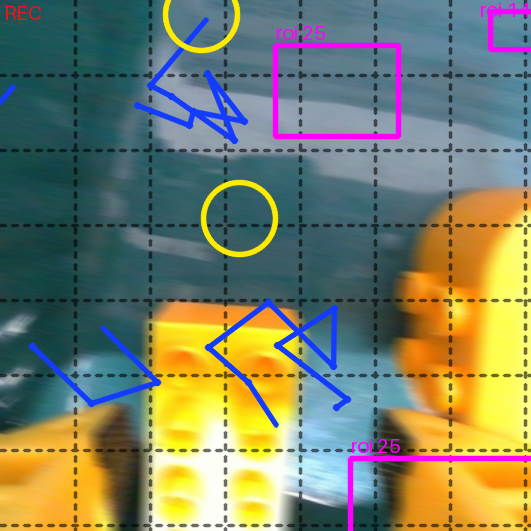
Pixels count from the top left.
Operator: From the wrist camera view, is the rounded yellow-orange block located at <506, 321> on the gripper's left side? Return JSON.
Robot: {"answer": false}
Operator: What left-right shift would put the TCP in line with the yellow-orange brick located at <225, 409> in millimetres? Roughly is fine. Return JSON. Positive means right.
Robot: {"right_mm": -6}
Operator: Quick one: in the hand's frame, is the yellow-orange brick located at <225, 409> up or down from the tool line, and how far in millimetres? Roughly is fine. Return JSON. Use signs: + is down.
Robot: {"down_mm": -9}
